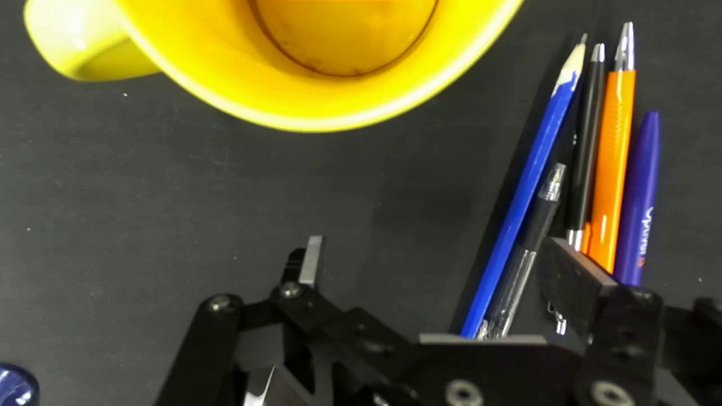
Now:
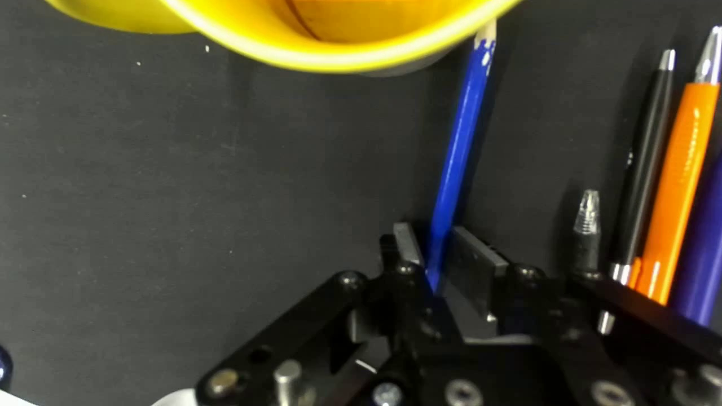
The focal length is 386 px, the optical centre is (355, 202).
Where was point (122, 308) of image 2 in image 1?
[138, 319]
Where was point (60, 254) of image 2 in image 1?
[71, 278]
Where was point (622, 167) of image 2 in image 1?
[569, 146]
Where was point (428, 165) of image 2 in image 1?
[405, 161]
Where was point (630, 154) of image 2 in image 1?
[575, 136]
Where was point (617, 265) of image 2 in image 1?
[571, 231]
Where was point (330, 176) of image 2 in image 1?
[318, 180]
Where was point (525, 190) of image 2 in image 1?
[490, 174]
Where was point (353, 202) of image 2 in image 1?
[341, 201]
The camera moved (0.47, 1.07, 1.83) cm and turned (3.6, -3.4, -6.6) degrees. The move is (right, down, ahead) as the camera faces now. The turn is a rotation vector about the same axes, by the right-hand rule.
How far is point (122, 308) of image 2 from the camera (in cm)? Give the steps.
In image 1: (138, 319)
Lens distortion: small
Corrected for the turn = (138, 319) rotated by (-3.6, 3.4, 6.6) degrees = (150, 317)
Shift in x = 150 - 122 = 28 px
Pixels from centre = 150 - 355 = -205 px
Depth = (focal length × move right - pixels from centre × move ahead) / shift = (386 × 0.47 - (-205) × 1.83) / 28 = (181.42 - (-375.15)) / 28 = 556.57 / 28 = 19.9 cm
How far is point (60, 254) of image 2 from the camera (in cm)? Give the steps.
In image 1: (71, 278)
Lens distortion: small
Corrected for the turn = (71, 278) rotated by (-3.6, 3.4, 6.6) degrees = (94, 269)
Shift in x = 94 - 60 = 34 px
Pixels from centre = 94 - 355 = -261 px
Depth = (focal length × move right - pixels from centre × move ahead) / shift = (386 × 0.47 - (-261) × 1.83) / 34 = (181.42 - (-477.63)) / 34 = 659.05 / 34 = 19.4 cm
